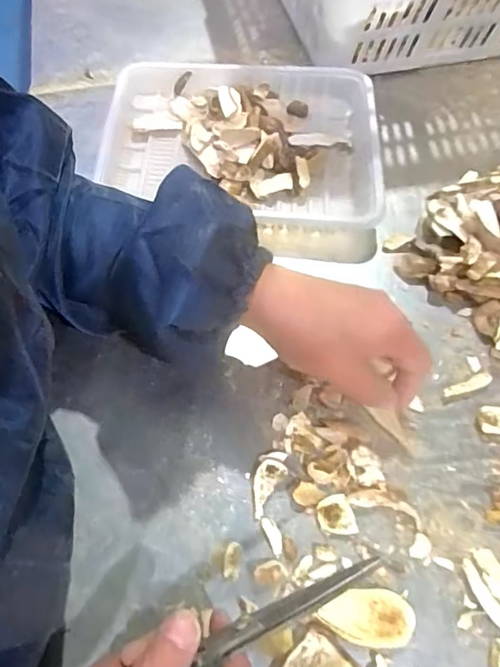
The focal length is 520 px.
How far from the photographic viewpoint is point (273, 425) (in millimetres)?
406

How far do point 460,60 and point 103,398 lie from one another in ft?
1.73

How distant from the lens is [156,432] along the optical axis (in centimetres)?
39.2

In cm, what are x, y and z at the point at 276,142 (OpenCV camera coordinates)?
(1.6, -17.7, 48.2)

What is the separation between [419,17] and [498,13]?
0.271ft

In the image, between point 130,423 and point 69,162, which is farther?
point 130,423

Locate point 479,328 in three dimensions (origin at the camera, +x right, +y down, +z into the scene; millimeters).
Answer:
(170, -8, 469)

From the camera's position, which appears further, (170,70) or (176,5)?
(176,5)

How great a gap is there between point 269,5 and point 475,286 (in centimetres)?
44.5

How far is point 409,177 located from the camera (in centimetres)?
53.8

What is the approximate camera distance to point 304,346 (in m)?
0.35

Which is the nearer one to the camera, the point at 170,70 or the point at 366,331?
the point at 366,331

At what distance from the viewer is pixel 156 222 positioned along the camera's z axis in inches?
12.13

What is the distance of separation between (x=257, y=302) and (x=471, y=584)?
221 mm

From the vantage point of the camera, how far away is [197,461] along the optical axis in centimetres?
38.7

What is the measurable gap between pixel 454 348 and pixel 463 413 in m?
0.05

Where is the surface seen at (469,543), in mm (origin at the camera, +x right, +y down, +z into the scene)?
(133, 134, 396)

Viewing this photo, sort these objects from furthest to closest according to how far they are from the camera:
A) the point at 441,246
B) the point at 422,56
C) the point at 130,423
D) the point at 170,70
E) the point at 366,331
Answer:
the point at 422,56 > the point at 170,70 > the point at 441,246 > the point at 130,423 > the point at 366,331

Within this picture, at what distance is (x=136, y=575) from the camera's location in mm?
351

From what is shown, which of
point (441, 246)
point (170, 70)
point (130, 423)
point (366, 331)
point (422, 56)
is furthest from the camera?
point (422, 56)

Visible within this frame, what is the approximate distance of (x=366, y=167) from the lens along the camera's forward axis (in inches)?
19.83

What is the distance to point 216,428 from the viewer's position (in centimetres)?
39.9

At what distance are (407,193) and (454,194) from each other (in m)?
0.06
